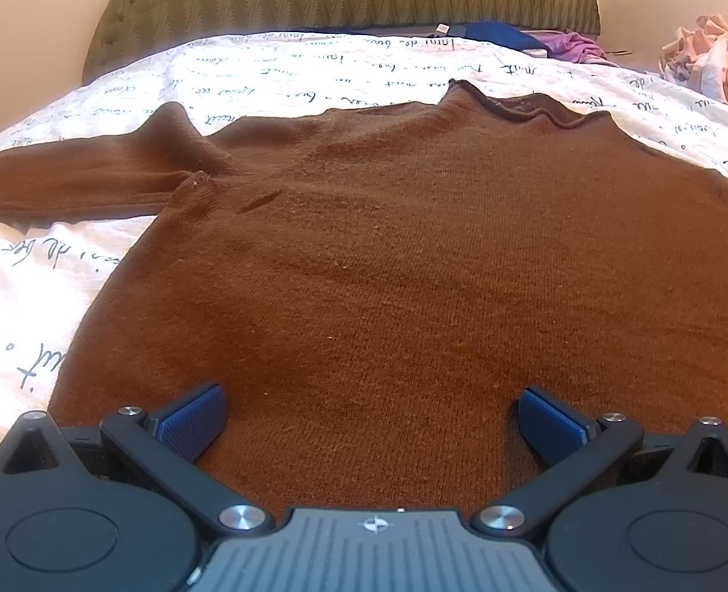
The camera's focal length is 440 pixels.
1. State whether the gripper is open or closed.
The gripper is open, with its two fingers wide apart.
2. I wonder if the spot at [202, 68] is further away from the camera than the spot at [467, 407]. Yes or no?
Yes
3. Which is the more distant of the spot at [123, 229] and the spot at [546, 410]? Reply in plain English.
In terms of distance to the camera, between the spot at [123, 229] and the spot at [546, 410] the larger belongs to the spot at [123, 229].
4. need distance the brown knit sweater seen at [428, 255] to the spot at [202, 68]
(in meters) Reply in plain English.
As the crow flies, the brown knit sweater seen at [428, 255] to the spot at [202, 68] is 0.389 meters.
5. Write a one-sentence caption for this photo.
A brown long-sleeved top is spread out on a bed in front of a robot gripper.
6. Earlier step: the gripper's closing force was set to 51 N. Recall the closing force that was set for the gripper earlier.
51 N
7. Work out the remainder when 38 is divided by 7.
3
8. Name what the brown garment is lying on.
a white sheet with writing on it
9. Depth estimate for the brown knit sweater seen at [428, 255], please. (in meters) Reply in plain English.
The camera sees the brown knit sweater seen at [428, 255] at a depth of 0.186 meters.
